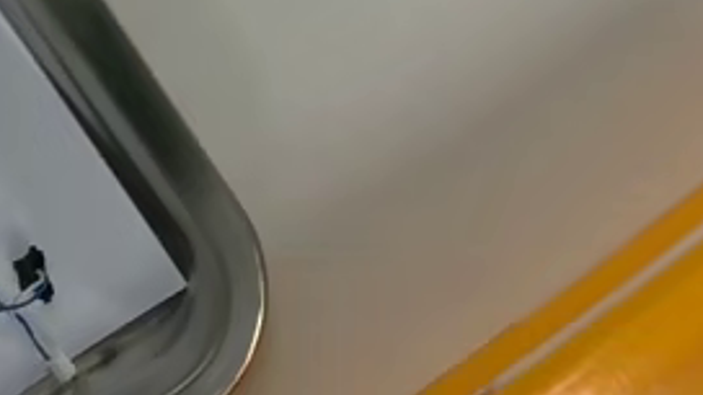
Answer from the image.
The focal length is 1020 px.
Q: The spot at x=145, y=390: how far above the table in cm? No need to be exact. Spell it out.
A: two centimetres
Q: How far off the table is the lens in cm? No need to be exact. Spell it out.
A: twenty-seven centimetres
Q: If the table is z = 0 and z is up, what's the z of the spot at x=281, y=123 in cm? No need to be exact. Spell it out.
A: zero centimetres
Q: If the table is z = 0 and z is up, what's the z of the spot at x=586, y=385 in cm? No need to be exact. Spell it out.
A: seven centimetres
